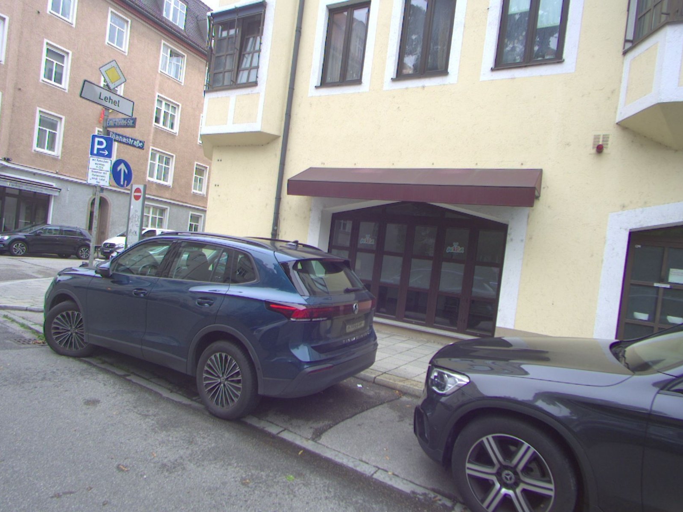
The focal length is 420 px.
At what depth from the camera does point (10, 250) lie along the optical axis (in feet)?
53.9

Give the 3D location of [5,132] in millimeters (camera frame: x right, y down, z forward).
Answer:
(-15927, -5594, 19788)

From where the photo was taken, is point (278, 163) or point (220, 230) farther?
point (220, 230)

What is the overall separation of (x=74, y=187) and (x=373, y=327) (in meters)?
24.3

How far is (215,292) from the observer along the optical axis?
3952 millimetres

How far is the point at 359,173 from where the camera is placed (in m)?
8.85

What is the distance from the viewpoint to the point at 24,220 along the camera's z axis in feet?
71.5

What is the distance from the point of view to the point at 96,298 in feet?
15.8

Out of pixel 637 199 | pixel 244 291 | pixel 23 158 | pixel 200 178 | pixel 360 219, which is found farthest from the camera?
pixel 200 178

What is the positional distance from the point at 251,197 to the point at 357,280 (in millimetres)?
6763

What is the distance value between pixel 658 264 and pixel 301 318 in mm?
6409

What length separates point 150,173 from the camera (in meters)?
27.9

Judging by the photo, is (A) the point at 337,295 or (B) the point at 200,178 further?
(B) the point at 200,178

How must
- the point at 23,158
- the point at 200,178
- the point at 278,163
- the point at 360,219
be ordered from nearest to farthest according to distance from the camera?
the point at 360,219, the point at 278,163, the point at 23,158, the point at 200,178

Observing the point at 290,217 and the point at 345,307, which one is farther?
the point at 290,217

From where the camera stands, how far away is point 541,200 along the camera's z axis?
7.45 meters

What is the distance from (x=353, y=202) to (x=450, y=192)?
2.42 metres

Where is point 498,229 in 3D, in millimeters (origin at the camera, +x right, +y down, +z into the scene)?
(2986, -486, 8105)

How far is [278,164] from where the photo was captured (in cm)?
1024

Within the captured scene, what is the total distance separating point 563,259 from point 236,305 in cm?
586

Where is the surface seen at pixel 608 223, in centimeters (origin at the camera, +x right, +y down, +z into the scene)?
(433, -50, 696)

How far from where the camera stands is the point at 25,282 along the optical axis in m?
10.6

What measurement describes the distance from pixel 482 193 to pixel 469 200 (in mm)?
224
